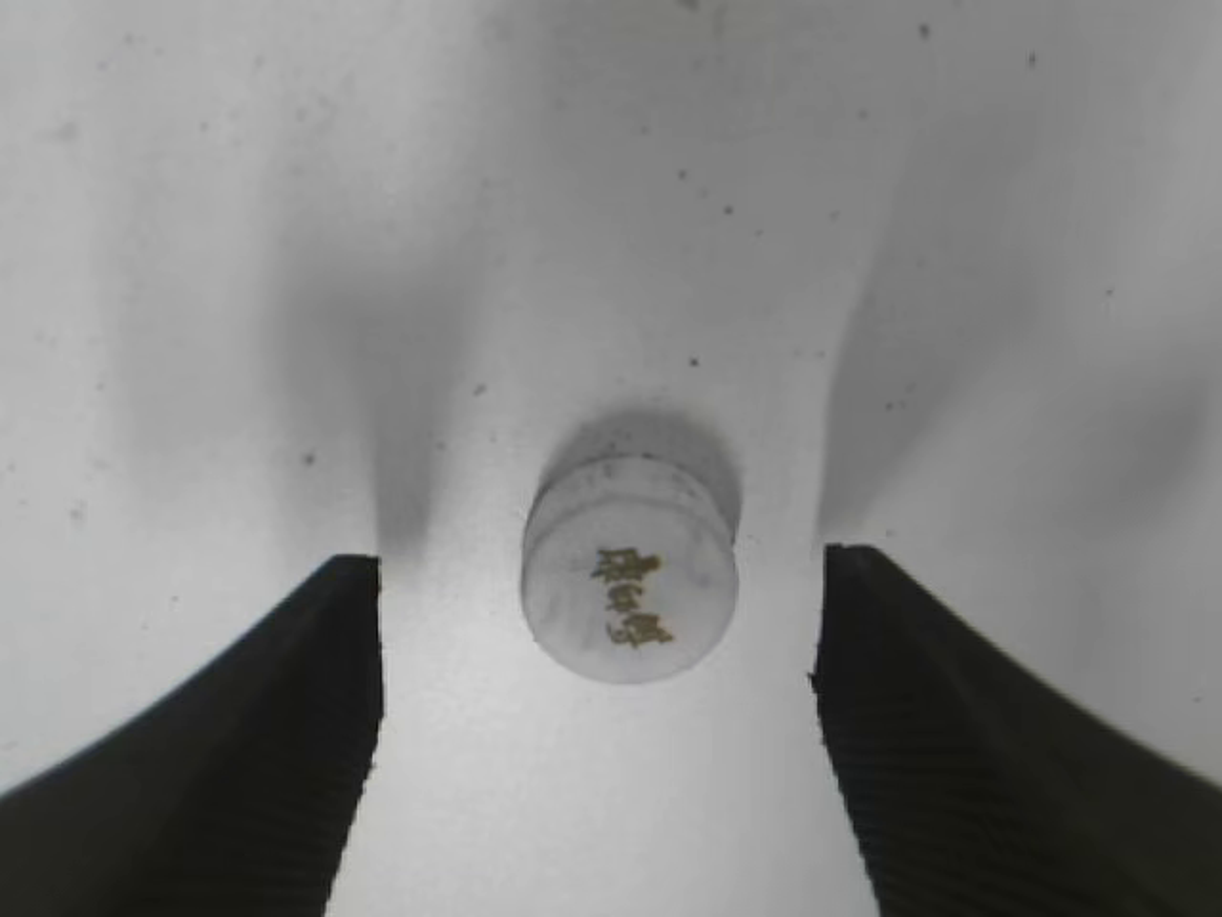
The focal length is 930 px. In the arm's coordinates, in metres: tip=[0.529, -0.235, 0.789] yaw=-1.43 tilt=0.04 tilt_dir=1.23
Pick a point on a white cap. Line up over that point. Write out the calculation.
White cap: pixel (631, 575)
Where the gripper would land: (606, 619)
Error right in the image ≈ 0.003 m
Error up in the image ≈ 0.007 m
Image right, in the arm's axes = (cos(yaw), sin(yaw)) = (cos(-1.43), sin(-1.43)) = (0.140, -0.990)
Image up, in the arm's axes = (-sin(yaw), cos(yaw)) = (0.990, 0.140)
Move = error right × image right + error up × image up = 0.003 × (0.140, -0.990) + 0.007 × (0.990, 0.140) = (0.007, -0.002) m
Goal = tip + move = (0.529, -0.235) + (0.007, -0.002) = (0.536, -0.237) m
Distance to move = √(0.007² + (-0.002)²) = 0.007 m
Lined up before the move (within 0.02 m)? 0.007 < 0.02, so yes
